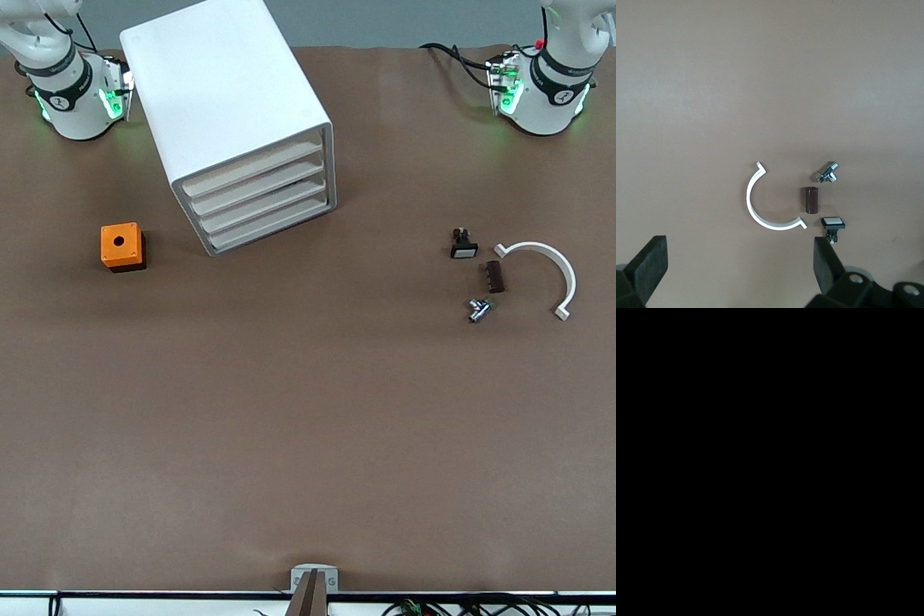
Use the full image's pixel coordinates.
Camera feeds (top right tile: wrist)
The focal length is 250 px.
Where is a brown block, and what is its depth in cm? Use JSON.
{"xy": [811, 200], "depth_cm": 59.7}
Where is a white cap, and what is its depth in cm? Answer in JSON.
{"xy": [832, 224], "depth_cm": 60.2}
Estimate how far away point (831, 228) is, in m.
0.600
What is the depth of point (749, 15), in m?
0.553
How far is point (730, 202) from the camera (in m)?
0.614
